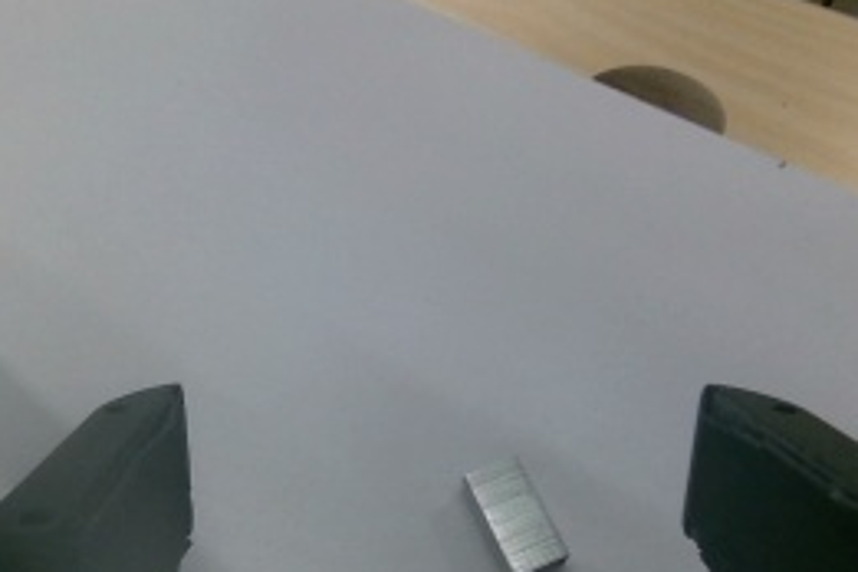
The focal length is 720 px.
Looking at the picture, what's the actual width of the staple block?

0.5 inches

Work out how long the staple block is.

1.0 inches

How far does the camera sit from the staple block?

5.9 inches

